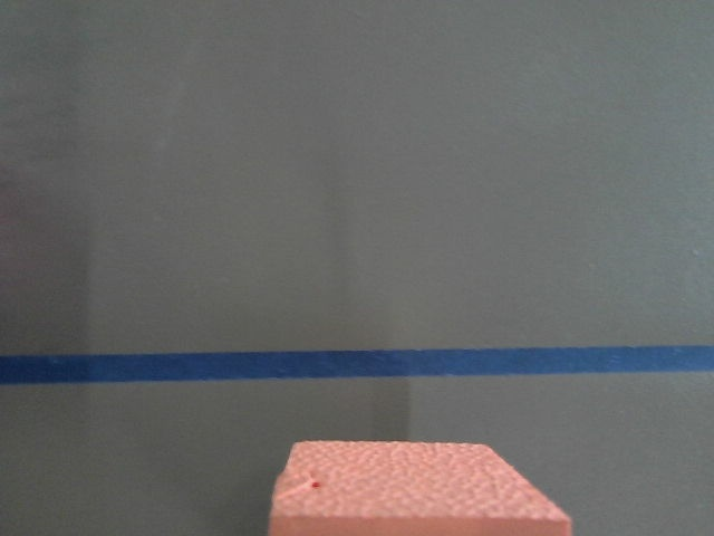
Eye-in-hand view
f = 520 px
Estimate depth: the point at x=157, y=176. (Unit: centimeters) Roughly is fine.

19 cm

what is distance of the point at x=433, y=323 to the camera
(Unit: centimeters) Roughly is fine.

20 cm

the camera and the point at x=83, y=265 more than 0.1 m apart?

Yep

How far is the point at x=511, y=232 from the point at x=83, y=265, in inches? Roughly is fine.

6 in

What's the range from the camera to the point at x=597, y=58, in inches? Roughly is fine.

8 in

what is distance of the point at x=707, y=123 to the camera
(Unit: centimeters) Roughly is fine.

21 cm

